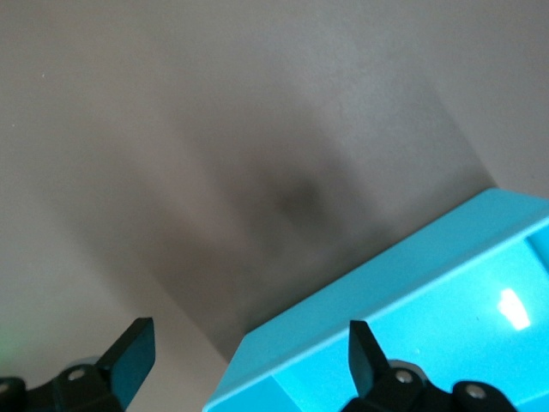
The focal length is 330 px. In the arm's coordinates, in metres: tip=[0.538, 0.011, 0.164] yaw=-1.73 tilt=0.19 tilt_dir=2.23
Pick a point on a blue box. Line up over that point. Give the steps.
Blue box: at (452, 300)
Going straight down, the gripper lands at: (286, 225)
Gap right in the picture: about 0.161 m
Gap up in the picture: about -0.071 m
Picture right, in the arm's axes = (cos(yaw), sin(yaw)) = (cos(-1.73), sin(-1.73)) = (-0.159, -0.987)
Picture up, in the arm's axes = (-sin(yaw), cos(yaw)) = (0.987, -0.159)
Move = gap right * picture right + gap up * picture up = 0.161 * (-0.159, -0.987) + (-0.071) * (0.987, -0.159) = (-0.096, -0.148) m
Target = tip + move = (0.538, 0.011) + (-0.096, -0.148) = (0.442, -0.137) m
Distance to move = sqrt((-0.096)^2 + (-0.148)^2) = 0.176 m
Lined up before the move (within 0.02 m)? 0.176 >= 0.02, so no
